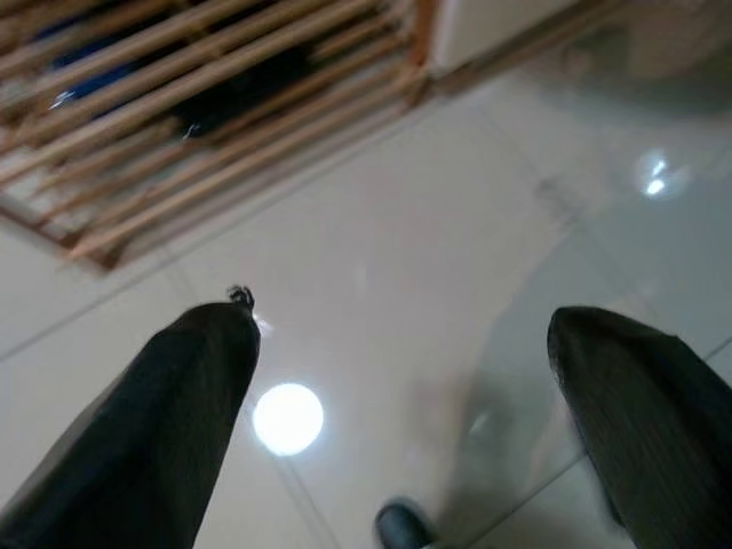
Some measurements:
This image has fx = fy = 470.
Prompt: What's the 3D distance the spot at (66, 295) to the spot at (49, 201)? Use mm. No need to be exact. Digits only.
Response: 156

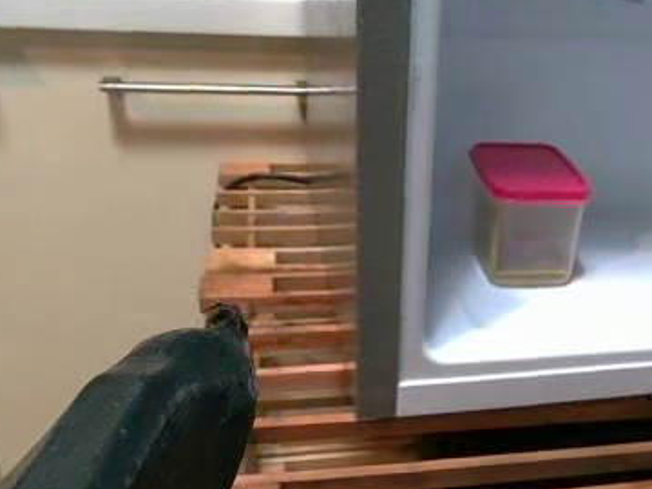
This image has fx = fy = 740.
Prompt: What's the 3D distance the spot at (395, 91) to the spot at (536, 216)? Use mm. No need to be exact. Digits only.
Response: 158

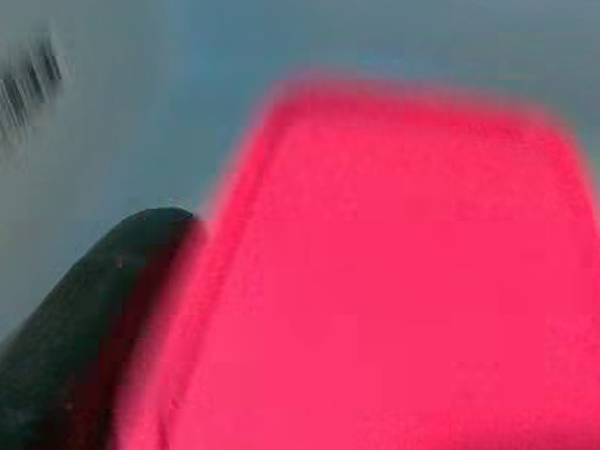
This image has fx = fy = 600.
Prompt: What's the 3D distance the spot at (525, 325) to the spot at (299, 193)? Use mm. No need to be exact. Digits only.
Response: 34

